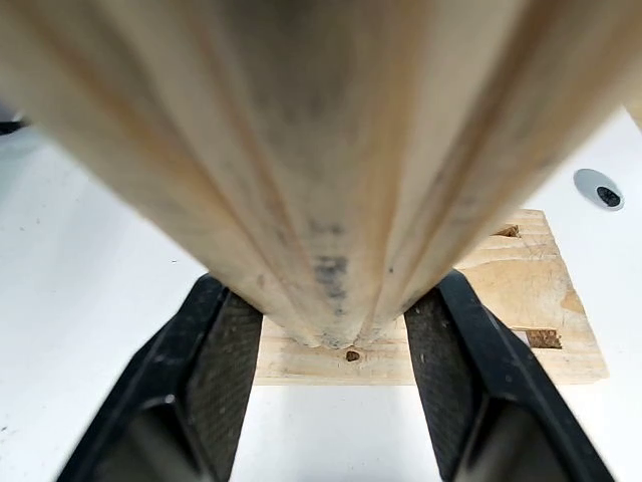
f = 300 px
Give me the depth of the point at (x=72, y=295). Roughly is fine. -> About 0.19 metres from the camera.
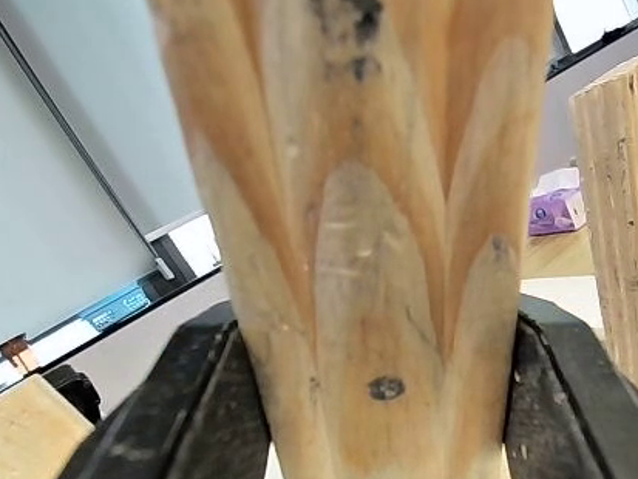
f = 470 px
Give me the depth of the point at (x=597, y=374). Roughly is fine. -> About 0.06 metres from the camera.
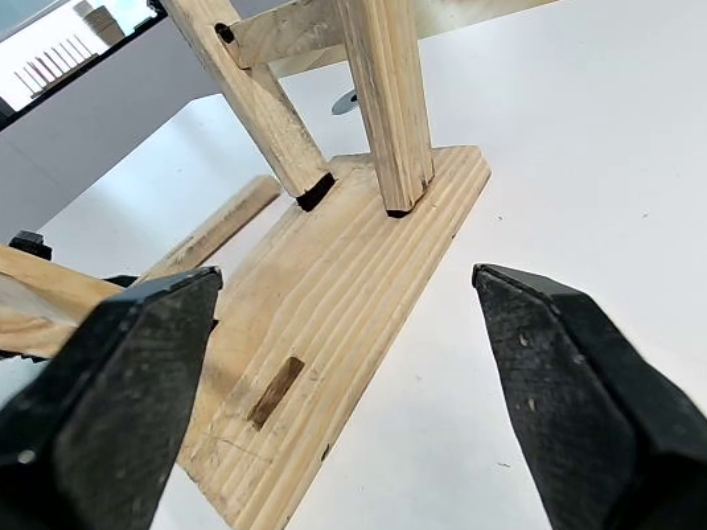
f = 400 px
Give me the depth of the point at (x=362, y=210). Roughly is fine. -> About 0.28 metres from the camera.
